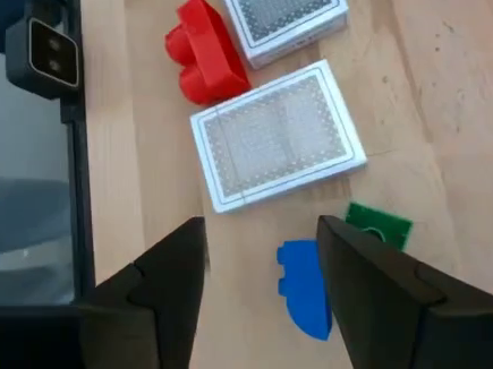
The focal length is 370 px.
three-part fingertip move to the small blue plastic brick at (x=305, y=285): 0.03 metres right, 0.06 metres down and 0.05 metres forward
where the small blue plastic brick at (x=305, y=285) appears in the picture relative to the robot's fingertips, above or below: below
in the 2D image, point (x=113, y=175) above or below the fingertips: above
